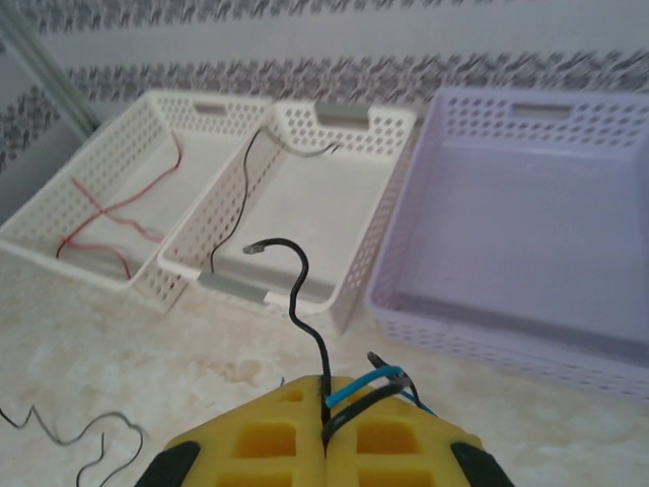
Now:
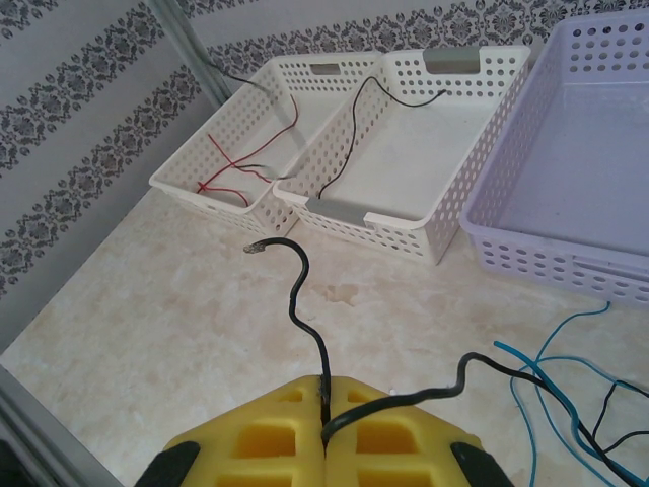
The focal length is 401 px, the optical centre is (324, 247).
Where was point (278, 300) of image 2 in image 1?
[169, 384]
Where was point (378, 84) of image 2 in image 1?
[269, 134]
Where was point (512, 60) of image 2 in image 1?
[400, 122]
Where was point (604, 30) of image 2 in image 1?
[475, 102]
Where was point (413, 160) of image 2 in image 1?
[309, 216]
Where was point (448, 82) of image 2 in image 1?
[339, 135]
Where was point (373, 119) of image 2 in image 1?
[265, 169]
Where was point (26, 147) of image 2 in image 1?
out of view
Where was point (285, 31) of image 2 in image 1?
[163, 62]
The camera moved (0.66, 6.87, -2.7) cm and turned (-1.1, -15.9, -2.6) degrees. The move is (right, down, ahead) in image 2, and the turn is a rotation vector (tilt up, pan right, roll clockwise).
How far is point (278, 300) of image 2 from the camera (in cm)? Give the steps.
Same point in image 1: (169, 384)
Lens distortion: small
Without the rotation = (169, 384) rotated by (1.1, 15.9, 2.6) degrees = (282, 363)
Parallax in y = 363 - 300 = 63 px
Pixels from centre = 363 - 247 = 116 px
Depth = (focal length * move down - pixels from centre * move ahead) / parallax = (401 * 6.87 - 116 * (-2.7)) / 63 = (2754.87 - (-313.2)) / 63 = 3068.07 / 63 = 48.7 cm
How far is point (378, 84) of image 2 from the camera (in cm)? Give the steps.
Same point in image 1: (269, 134)
Lens distortion: small
Without the rotation = (269, 134) rotated by (1.1, 15.9, 2.6) degrees = (386, 125)
Parallax in y = 125 - 84 = 41 px
Pixels from centre = 125 - 247 = -122 px
Depth = (focal length * move down - pixels from centre * move ahead) / parallax = (401 * 6.87 - (-122) * (-2.7)) / 41 = (2754.87 - 329.4) / 41 = 2425.47 / 41 = 59.2 cm
